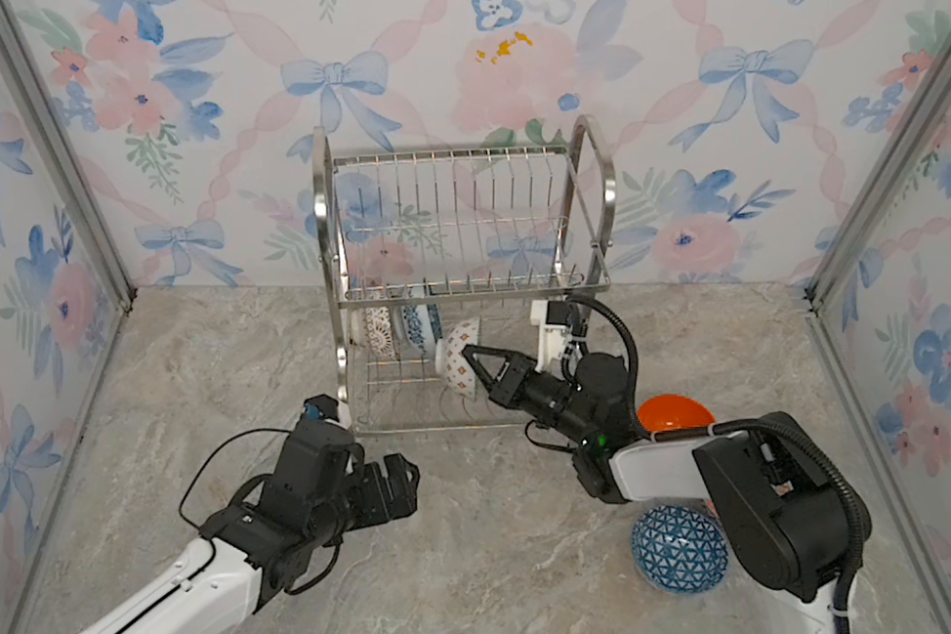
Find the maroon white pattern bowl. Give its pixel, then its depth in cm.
(377, 322), 100.3 cm
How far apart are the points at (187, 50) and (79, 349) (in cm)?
49.4
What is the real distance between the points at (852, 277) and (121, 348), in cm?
118.6
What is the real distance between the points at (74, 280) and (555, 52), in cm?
78.3
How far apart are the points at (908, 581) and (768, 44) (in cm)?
70.5
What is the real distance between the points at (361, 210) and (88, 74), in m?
0.41
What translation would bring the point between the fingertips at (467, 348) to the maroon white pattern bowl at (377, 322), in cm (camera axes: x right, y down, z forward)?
-12.1, -3.6, 5.8
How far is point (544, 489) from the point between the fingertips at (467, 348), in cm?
22.6
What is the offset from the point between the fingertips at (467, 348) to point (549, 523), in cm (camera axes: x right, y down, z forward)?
10.9, 23.1, 1.9
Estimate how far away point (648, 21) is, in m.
0.92
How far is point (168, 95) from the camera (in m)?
0.99
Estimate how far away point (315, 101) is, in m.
1.00
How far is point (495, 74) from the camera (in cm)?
97.4
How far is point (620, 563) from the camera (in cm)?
92.9
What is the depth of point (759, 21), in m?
0.92
